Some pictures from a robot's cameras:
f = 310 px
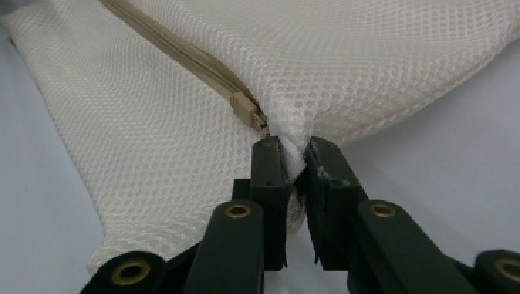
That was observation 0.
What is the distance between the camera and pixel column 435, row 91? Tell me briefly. I'd estimate 12.8 centimeters.
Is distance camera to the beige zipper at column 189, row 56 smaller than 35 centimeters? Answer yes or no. yes
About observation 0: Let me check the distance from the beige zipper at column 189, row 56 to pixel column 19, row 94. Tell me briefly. Just about 13.4 centimeters.
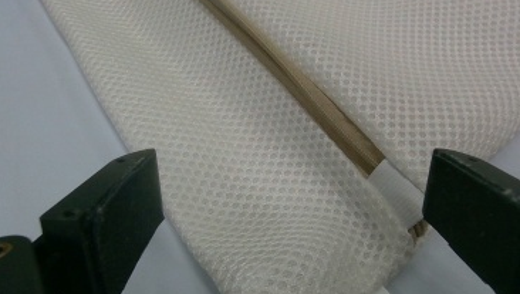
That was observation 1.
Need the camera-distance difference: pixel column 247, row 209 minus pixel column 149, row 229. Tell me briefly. About 3.5 centimeters.
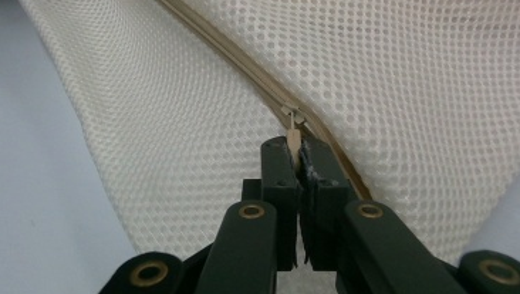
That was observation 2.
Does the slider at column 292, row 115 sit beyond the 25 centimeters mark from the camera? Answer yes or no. no
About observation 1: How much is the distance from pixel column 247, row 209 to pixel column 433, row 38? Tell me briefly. I get 12.5 centimeters.
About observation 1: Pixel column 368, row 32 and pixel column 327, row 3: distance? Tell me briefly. Looks like 3.0 centimeters.
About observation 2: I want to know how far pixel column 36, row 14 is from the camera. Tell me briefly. Estimated at 19.1 centimeters.
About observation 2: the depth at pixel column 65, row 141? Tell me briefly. It's roughly 18.4 centimeters from the lens.
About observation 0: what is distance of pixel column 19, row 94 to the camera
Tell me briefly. Close to 22.3 centimeters.
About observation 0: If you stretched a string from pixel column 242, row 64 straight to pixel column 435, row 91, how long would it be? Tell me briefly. ~8.4 centimeters
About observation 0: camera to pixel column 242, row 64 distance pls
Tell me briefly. Somewhere near 13.7 centimeters.
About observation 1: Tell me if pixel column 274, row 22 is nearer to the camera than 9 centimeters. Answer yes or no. no
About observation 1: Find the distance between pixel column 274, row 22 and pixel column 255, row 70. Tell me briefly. Straight line: 2.5 centimeters.
